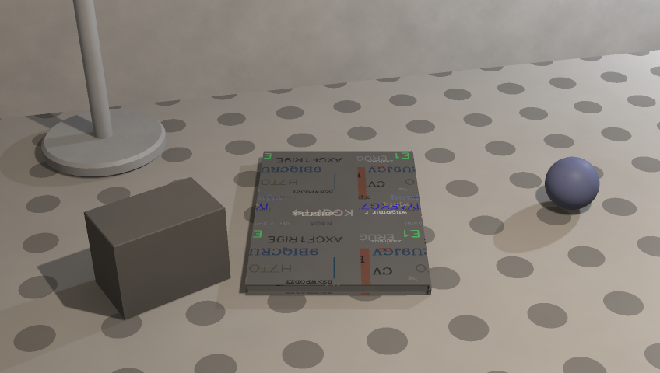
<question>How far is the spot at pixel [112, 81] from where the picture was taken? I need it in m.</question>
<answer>Roughly 1.22 metres.</answer>
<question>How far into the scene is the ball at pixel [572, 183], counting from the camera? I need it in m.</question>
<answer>The camera is 0.73 metres from the ball at pixel [572, 183].</answer>
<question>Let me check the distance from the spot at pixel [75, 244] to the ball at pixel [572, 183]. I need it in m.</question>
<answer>Close to 0.39 metres.</answer>
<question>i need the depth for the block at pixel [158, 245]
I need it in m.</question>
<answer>The camera is 0.63 metres from the block at pixel [158, 245].</answer>
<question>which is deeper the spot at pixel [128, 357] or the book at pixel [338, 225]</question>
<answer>The book at pixel [338, 225], by depth.</answer>
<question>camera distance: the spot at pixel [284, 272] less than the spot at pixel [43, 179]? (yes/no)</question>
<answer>Yes</answer>
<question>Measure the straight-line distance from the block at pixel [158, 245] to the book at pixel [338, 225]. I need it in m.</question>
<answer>Roughly 0.15 metres.</answer>
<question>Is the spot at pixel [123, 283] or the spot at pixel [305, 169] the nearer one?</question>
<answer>the spot at pixel [123, 283]</answer>
